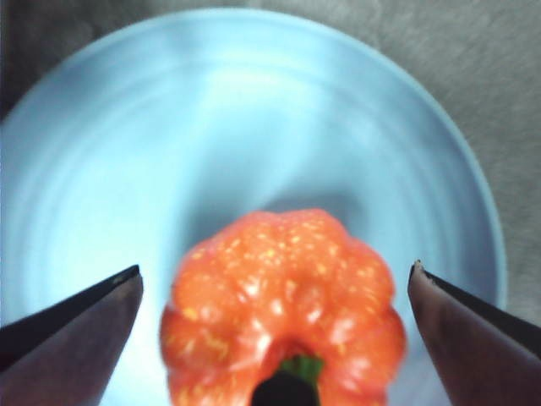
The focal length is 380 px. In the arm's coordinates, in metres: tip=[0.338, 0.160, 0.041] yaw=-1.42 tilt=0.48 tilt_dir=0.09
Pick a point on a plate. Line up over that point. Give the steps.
Plate: pixel (194, 120)
Spot straight below the gripper: (277, 275)
Offset right in the picture ≈ -0.035 m
Offset up in the picture ≈ 0.063 m
Picture right, in the arm's axes = (cos(yaw), sin(yaw)) = (cos(-1.42), sin(-1.42)) = (0.150, -0.989)
Picture up, in the arm's axes = (-sin(yaw), cos(yaw)) = (0.989, 0.150)
Move = offset right * picture right + offset up * picture up = -0.035 * (0.150, -0.989) + 0.063 * (0.989, 0.150) = (0.057, 0.044) m
Target = tip + move = (0.338, 0.160) + (0.057, 0.044) = (0.395, 0.204) m
Distance to move = sqrt(0.057^2 + 0.044^2) = 0.072 m
Lined up already (within 0.02 m)? 0.072 >= 0.02, so no
